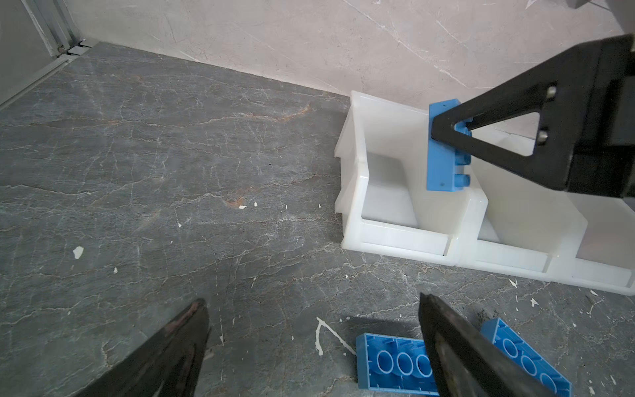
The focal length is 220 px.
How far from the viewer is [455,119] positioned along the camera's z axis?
158 mm

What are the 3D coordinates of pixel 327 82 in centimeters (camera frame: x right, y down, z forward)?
(2.1, -20.1, 45.6)

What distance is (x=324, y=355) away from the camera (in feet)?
0.580

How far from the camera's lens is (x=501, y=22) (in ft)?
1.298

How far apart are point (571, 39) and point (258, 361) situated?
0.699 meters

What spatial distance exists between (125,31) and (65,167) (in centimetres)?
29.1

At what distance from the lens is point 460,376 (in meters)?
0.078

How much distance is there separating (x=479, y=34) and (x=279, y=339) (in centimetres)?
54.7

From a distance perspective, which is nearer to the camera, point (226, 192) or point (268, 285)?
point (268, 285)

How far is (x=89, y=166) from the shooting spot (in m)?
0.225

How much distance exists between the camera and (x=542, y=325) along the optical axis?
238mm

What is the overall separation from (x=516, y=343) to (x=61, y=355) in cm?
34.6

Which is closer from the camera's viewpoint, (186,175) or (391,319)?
(391,319)

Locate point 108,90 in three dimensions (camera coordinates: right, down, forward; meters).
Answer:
(-0.278, -0.120, 0.295)

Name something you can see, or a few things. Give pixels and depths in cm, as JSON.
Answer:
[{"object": "upturned blue brick", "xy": [395, 361], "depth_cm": 16.8}]

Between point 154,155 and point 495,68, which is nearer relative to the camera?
point 154,155

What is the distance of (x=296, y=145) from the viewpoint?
31.5 cm

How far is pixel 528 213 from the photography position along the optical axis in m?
0.265
